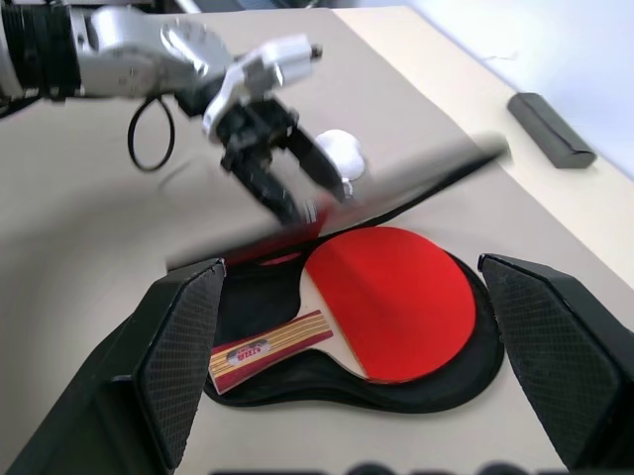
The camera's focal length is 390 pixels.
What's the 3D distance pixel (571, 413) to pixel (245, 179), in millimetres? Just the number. 258
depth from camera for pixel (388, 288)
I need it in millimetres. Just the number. 360
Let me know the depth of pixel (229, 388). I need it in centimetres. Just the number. 27.4
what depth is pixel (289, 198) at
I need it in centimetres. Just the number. 29.3
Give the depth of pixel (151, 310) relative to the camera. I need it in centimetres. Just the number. 7.1
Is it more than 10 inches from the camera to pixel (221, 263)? No
